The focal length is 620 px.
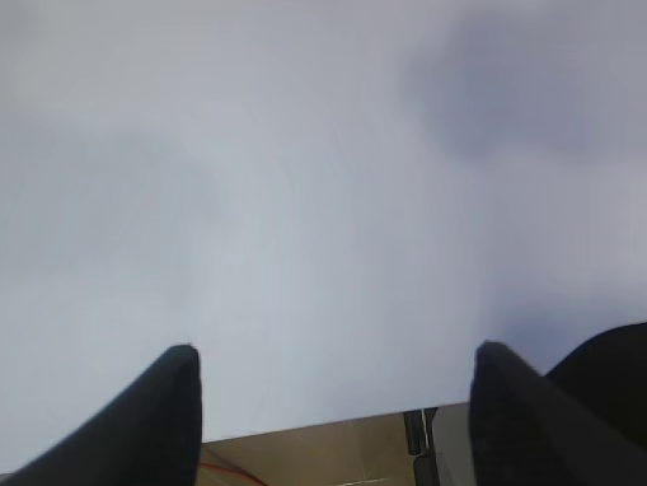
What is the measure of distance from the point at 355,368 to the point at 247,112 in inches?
5.28

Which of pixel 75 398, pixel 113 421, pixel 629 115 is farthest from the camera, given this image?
pixel 75 398

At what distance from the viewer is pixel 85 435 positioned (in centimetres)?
8.6

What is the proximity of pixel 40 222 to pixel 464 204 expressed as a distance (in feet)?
0.683

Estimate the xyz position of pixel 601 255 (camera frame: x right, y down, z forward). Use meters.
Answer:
(0.129, 0.005, 0.292)

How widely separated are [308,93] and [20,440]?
0.225 m

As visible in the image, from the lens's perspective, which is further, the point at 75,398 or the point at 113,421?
the point at 75,398

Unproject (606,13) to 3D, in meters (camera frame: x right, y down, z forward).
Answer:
(0.129, -0.104, 0.284)

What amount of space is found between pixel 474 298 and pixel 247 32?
6.57 inches

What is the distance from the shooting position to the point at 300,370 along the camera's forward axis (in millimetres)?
307

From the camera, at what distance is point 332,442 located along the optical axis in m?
1.182

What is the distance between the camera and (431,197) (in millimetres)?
296

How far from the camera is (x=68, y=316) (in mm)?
314

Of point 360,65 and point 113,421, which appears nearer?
point 113,421

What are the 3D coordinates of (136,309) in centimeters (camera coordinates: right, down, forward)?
(-9.2, 3.3, 31.1)

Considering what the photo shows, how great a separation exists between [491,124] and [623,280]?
94 mm

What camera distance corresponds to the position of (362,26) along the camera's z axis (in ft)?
0.960

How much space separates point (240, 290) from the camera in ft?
1.005

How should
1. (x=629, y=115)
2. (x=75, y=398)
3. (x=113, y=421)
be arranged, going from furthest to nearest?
(x=75, y=398)
(x=629, y=115)
(x=113, y=421)

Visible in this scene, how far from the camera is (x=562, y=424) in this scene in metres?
0.088

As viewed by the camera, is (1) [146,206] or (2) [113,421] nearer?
(2) [113,421]

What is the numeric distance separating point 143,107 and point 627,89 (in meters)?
0.227

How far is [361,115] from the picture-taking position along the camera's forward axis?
296 millimetres
